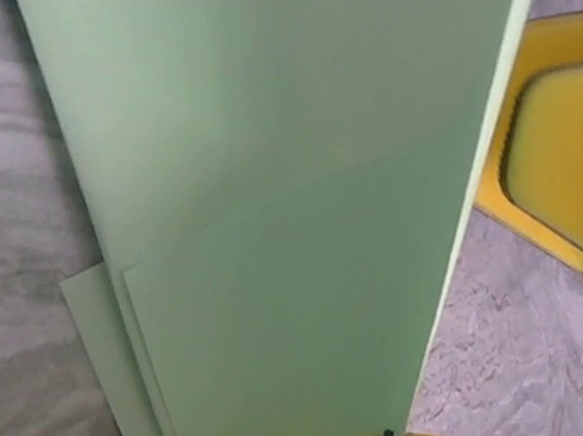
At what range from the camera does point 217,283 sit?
0.259ft

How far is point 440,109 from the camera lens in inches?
2.40

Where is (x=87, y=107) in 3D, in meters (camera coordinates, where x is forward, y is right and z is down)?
(0.075, -0.022, -0.012)

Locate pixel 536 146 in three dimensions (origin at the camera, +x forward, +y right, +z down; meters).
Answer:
(0.072, 0.028, -0.008)

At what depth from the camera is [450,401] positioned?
16.6 cm

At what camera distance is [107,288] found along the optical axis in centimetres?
8.4

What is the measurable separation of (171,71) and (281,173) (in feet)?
0.050

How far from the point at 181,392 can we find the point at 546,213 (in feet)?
0.166

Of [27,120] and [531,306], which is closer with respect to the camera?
[27,120]

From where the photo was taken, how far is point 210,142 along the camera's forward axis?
0.237ft

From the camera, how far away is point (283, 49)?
0.212 ft

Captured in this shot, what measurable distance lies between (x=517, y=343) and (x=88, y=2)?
0.584 ft

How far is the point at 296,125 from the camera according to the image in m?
0.067

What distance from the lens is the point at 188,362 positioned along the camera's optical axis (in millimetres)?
85

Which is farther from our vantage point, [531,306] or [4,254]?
[531,306]

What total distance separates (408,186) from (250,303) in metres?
0.025

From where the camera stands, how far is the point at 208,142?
0.237 ft

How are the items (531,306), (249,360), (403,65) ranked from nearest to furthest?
(403,65) < (249,360) < (531,306)

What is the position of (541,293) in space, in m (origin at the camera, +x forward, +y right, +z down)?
(0.228, 0.089, 0.027)

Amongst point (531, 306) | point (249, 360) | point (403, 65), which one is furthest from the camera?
point (531, 306)

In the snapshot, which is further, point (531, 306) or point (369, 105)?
point (531, 306)

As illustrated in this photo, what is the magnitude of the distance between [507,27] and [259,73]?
24 millimetres
